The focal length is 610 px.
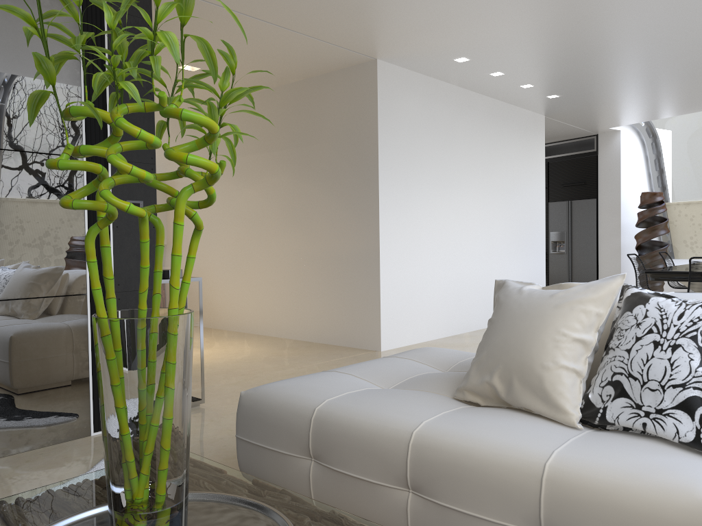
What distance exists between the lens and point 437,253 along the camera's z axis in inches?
268

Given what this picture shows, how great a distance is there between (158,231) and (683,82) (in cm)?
742

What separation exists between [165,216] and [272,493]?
755cm

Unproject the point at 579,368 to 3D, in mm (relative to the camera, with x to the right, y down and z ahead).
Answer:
(757, 351, 2014)

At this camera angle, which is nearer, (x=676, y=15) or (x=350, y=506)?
(x=350, y=506)

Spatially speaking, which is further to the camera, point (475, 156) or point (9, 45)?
point (475, 156)

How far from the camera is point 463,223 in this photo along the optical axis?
23.7ft

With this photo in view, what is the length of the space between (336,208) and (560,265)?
6195 mm

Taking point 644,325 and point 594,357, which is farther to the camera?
point 594,357

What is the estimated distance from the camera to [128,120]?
3632 mm

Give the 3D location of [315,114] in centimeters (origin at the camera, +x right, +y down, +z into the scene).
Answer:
(-38, -161, 658)

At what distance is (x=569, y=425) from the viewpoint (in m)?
1.94

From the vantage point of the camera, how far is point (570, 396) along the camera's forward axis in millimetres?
1971

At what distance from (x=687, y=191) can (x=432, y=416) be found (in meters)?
10.1

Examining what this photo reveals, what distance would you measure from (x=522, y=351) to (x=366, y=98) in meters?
4.47

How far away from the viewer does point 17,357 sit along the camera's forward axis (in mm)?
3186

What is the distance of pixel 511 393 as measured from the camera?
212 centimetres

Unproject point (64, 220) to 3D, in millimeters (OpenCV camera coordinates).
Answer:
(-1582, -237, 3360)

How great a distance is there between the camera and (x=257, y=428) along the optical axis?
8.18 ft

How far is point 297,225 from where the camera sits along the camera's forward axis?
683 cm

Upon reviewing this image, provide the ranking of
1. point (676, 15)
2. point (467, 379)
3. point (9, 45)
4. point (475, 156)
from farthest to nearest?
point (475, 156) → point (676, 15) → point (9, 45) → point (467, 379)

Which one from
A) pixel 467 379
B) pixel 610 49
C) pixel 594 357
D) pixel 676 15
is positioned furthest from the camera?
pixel 610 49

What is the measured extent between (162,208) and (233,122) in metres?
6.38
